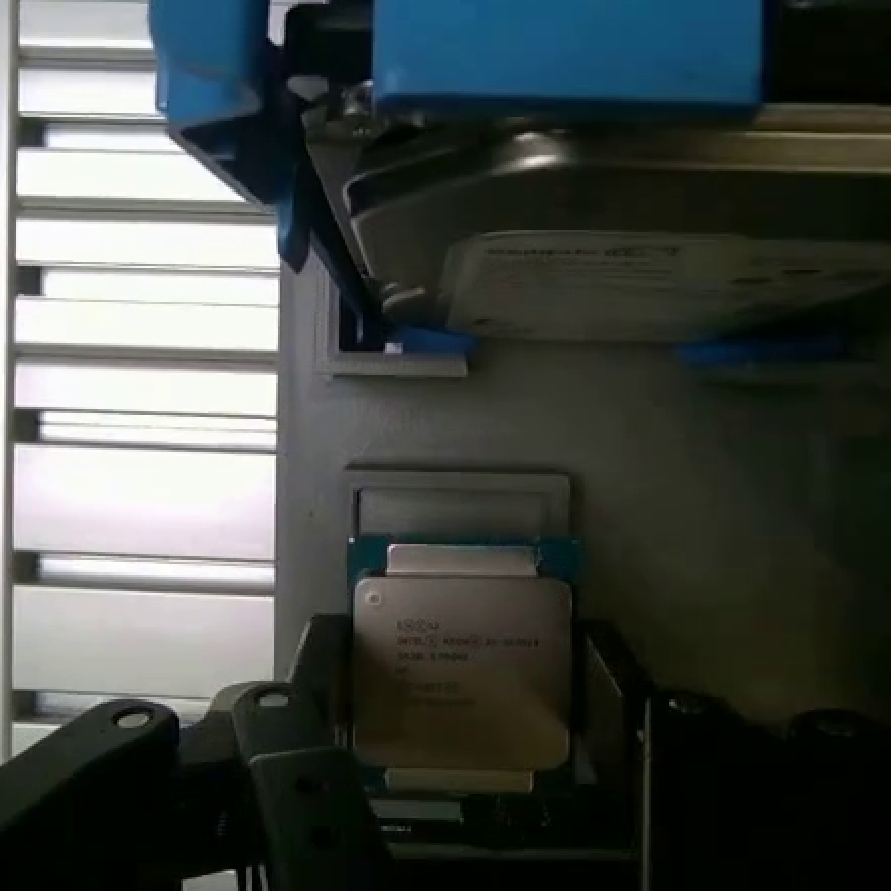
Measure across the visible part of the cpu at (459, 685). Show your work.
Actual size ~ 4.2 cm
Endpoints: (457, 790), (463, 544)
Apparent size = sqrt((463 - 457)**2 + (790 - 544)**2) = 246 px
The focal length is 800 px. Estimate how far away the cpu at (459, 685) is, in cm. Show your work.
Distance from the camera = focal length * actual size / apparent size = 800 * 4.2 / 246 = 13.7 cm
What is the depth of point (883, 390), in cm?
20.2
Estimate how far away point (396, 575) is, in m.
0.14
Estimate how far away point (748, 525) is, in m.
0.21
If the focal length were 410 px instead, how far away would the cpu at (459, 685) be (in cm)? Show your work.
Distance from the camera = focal length * actual size / apparent size = 410 * 4.2 / 246 = 7.0 cm
